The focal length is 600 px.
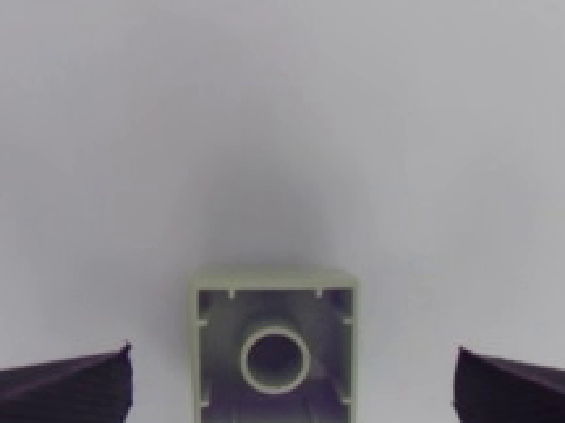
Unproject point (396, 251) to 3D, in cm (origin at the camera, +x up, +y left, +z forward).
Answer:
(-0.9, -2.6, 13.2)

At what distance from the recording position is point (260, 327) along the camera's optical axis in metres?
0.11

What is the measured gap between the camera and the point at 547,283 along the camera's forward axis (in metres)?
0.14

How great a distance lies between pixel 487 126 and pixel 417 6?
3.3 cm

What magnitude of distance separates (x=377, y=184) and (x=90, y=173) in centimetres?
6.4

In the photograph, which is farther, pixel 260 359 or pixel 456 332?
pixel 456 332

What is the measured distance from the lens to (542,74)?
5.24 inches

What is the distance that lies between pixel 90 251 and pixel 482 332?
93 millimetres

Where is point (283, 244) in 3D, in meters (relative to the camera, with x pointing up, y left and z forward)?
(-0.007, 0.000, 0.130)

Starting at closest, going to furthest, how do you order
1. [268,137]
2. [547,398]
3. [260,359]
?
[547,398]
[260,359]
[268,137]

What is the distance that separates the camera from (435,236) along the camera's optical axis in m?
0.13

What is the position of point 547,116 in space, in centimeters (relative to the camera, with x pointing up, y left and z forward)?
(2.3, -6.4, 13.3)

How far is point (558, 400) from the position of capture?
0.07 metres

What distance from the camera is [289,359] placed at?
0.355 ft

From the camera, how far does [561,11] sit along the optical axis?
13.3 centimetres

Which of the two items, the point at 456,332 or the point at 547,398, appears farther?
the point at 456,332

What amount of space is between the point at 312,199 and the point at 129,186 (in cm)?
4.0

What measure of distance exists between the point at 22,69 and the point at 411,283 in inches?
4.02

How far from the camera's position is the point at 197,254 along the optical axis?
0.13 m

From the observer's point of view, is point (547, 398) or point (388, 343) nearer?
point (547, 398)

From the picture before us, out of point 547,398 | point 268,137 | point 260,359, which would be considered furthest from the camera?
point 268,137

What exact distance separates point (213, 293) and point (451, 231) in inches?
2.29

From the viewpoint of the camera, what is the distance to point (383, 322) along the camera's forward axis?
133mm
